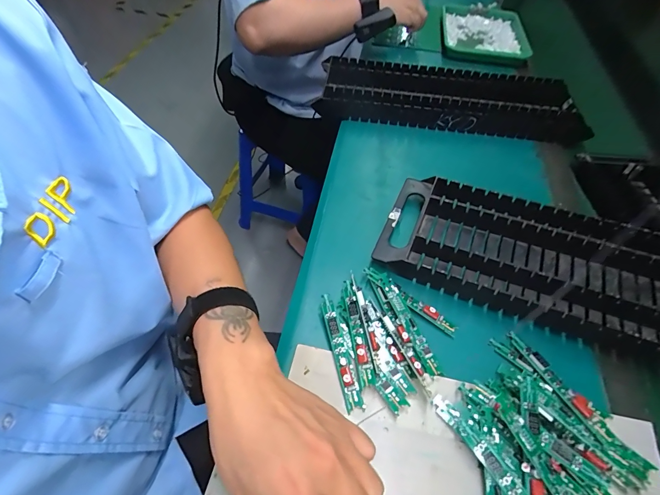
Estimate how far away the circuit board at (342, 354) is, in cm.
32.6
